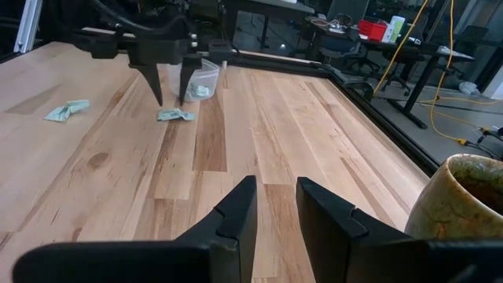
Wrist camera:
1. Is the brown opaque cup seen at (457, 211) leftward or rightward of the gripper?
Right, that's it.
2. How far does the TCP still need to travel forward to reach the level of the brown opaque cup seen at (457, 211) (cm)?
5.6 centimetres forward.
